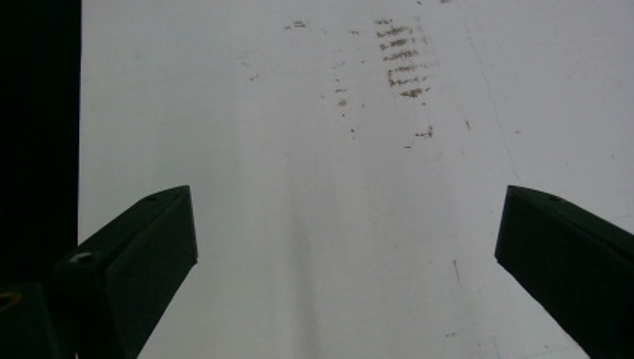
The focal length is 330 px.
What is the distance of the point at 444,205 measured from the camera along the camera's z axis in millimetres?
225

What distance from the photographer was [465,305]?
0.21 metres

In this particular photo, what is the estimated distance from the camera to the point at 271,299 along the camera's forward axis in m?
0.20

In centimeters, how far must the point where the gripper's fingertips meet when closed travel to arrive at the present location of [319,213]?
10.7

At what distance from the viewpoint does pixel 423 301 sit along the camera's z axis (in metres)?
0.21

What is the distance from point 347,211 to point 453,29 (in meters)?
0.18

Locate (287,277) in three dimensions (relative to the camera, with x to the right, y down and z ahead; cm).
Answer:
(-1.8, 6.2, 20.6)

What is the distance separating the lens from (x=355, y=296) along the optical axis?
206mm

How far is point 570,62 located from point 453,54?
98mm

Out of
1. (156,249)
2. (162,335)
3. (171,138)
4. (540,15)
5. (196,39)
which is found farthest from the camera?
(540,15)

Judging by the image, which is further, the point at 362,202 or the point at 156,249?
the point at 362,202

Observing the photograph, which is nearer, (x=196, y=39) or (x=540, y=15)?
(x=196, y=39)

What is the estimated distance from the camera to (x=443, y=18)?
0.27 meters

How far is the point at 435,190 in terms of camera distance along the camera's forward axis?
22.7 cm

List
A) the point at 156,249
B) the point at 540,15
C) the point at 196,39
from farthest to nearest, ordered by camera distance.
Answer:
the point at 540,15 → the point at 196,39 → the point at 156,249

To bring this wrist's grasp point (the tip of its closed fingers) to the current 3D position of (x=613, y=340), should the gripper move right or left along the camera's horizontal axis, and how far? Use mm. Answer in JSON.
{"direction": "right", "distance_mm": 50}

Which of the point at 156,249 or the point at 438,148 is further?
the point at 438,148

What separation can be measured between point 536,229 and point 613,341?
0.087 ft

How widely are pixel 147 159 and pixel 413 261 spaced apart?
191mm

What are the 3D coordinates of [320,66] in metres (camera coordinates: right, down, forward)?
(0.003, -0.085, 0.246)

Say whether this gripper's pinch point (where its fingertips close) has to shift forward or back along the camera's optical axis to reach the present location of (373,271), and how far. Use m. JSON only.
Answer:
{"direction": "forward", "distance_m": 0.098}

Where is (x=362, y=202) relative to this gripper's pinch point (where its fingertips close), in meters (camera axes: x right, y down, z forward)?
(0.023, 0.010, 0.109)

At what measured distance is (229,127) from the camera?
23.0cm

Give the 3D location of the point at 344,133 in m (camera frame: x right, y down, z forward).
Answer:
(0.020, -0.032, 0.234)

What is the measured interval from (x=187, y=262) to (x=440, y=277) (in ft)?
0.57

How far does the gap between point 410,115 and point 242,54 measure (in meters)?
0.13

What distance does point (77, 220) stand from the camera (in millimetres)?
212
